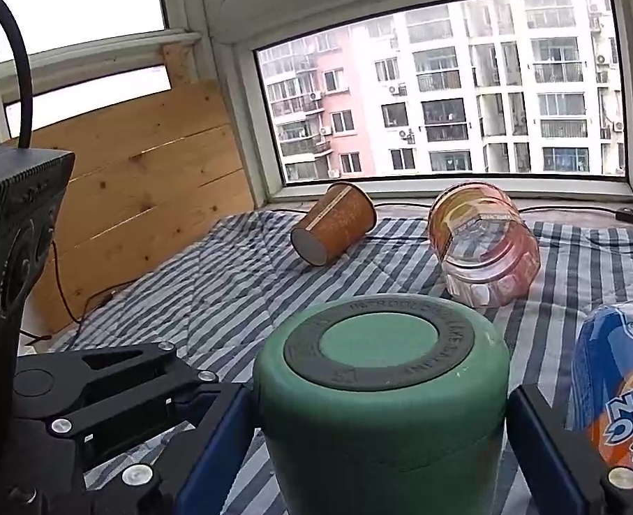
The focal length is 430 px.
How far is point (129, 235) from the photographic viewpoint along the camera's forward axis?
634mm

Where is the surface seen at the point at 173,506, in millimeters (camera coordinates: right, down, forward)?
(-30, 47, 71)

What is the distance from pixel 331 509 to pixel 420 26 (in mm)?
671

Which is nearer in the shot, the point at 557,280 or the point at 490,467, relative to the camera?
the point at 490,467

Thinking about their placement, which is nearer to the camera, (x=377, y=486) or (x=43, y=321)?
(x=377, y=486)

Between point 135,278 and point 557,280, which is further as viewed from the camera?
point 135,278

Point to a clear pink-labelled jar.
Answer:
(485, 246)

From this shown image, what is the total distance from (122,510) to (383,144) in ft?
2.375

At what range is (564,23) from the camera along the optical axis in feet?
1.520

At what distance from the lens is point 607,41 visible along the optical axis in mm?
438

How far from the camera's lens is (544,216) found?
0.504 metres

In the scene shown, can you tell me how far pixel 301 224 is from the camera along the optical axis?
47.9 centimetres

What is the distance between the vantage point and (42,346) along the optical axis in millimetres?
481

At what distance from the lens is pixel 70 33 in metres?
0.593

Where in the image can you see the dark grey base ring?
(311,362)

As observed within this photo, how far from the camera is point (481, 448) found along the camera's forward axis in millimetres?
98

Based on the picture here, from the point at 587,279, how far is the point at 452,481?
1.002ft

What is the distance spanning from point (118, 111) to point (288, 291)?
42.7 cm

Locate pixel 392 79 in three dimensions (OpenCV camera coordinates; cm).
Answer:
(11.9, -29.7, 66.4)

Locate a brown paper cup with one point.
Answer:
[335, 221]
